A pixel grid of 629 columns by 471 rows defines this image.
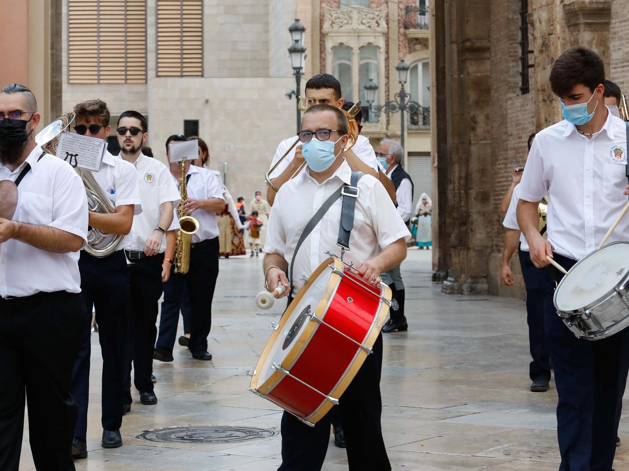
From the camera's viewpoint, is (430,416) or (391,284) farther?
(391,284)

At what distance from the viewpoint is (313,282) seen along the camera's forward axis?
542 centimetres

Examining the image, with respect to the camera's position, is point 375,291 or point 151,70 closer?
point 375,291

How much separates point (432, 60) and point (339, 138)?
17543 millimetres

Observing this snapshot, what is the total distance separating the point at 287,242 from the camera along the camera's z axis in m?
5.86

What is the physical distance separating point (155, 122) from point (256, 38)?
721cm

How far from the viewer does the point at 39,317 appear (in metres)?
5.74

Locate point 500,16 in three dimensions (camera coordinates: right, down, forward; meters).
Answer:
(3.02, -3.57, 20.24)

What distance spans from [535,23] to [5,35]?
22.8 ft

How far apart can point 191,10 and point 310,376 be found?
45700 millimetres

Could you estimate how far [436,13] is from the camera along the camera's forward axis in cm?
2266

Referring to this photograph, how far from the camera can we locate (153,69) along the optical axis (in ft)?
163

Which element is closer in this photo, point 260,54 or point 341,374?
point 341,374

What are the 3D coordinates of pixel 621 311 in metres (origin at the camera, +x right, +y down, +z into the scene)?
(1.28, 0.32, 5.15)

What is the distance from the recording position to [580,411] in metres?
5.41

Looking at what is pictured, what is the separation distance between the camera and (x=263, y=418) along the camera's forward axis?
8659 millimetres

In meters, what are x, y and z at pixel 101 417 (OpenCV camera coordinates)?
(-1.38, 1.18, 8.08)

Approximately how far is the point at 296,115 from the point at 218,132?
47.4 ft

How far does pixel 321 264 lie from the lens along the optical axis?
5.39m

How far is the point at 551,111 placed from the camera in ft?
52.8

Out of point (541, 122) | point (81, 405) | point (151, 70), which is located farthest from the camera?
point (151, 70)

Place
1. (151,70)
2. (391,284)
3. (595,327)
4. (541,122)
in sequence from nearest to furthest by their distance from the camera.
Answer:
(595,327) < (391,284) < (541,122) < (151,70)

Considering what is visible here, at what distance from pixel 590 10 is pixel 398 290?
4.97 m
